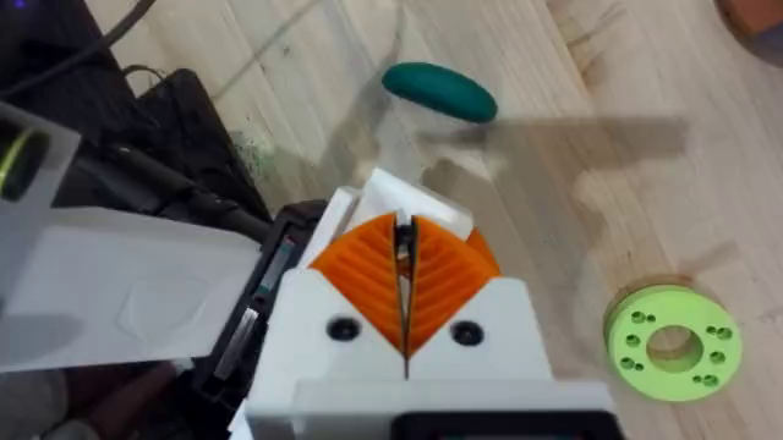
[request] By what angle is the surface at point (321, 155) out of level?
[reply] Around 0°.
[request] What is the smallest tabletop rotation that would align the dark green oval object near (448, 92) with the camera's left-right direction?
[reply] Around 20°.
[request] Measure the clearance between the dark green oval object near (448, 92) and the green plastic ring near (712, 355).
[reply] Around 6.6 inches.
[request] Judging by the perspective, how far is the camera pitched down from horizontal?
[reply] Around 72°.
